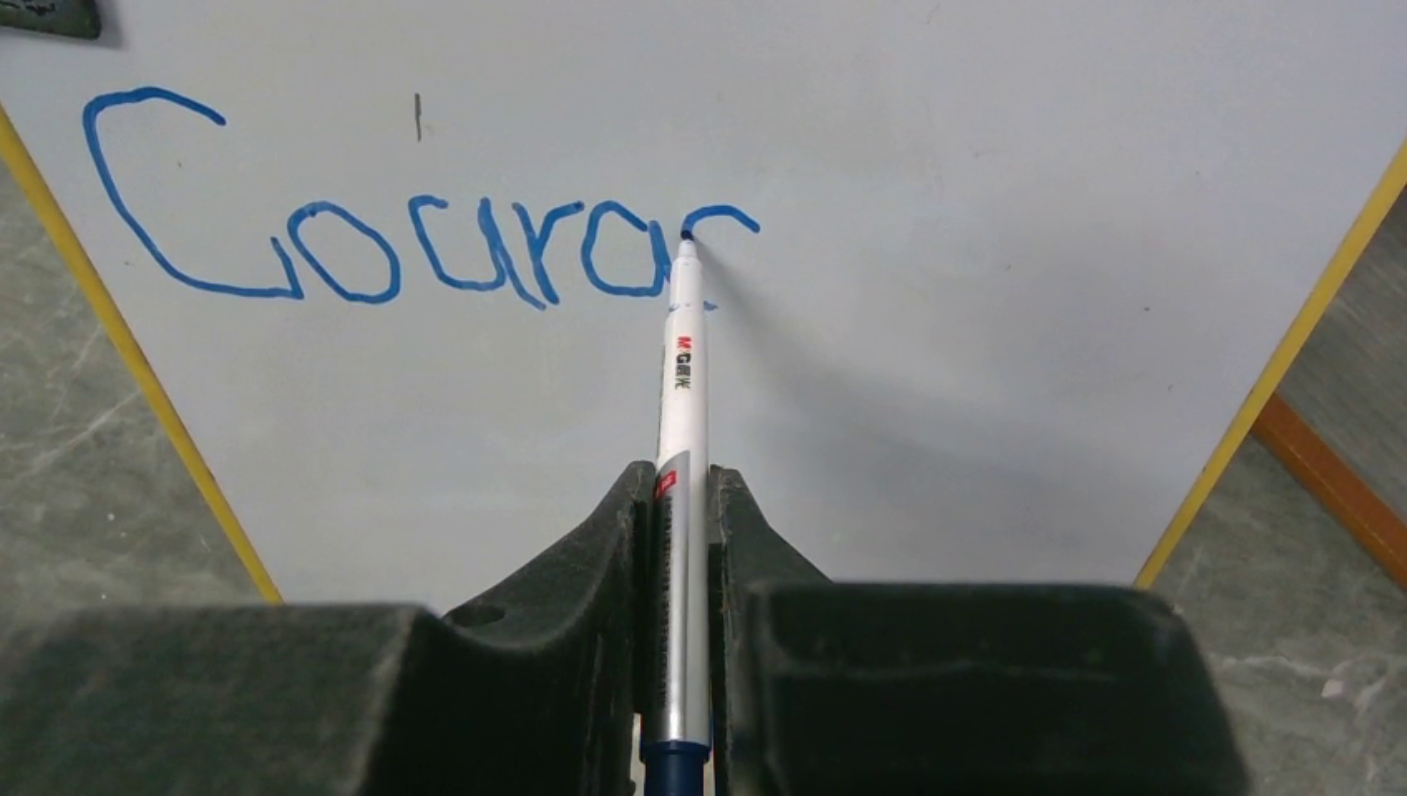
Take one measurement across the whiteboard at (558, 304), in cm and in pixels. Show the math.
True size: about 33.8 cm
Edge pixels: (116, 304), (1301, 304)
Size in the image = 1301 - 116 = 1185 px
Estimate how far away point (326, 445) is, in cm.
23.5
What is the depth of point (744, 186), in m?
0.183
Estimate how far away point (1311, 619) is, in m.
0.343
